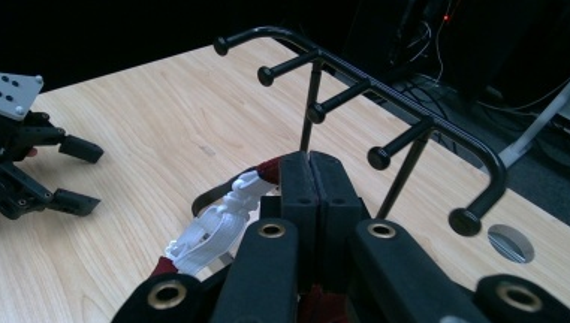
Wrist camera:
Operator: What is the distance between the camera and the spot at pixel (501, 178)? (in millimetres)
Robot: 153 millimetres
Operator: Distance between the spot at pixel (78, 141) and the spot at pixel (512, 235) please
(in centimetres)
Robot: 50.4 centimetres
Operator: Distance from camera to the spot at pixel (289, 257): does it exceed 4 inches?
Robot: nope
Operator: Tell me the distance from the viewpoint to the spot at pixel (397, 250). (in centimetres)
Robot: 6.5 centimetres
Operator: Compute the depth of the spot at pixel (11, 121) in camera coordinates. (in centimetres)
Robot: 27.6 centimetres
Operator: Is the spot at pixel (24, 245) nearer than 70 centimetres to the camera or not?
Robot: yep
